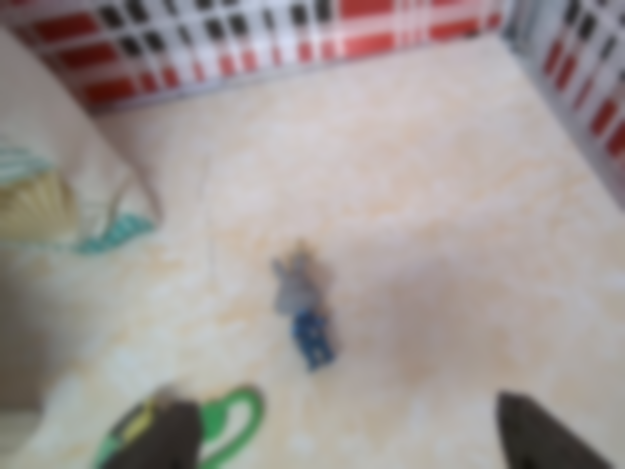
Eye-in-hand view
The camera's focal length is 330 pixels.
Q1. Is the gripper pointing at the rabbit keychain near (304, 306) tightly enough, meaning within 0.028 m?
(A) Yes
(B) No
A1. B

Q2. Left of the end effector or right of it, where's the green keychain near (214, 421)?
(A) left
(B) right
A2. A

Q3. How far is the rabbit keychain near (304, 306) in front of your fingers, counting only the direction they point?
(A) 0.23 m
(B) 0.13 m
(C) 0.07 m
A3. B

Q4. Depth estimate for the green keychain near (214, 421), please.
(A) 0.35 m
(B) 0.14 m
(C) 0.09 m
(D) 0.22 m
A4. D

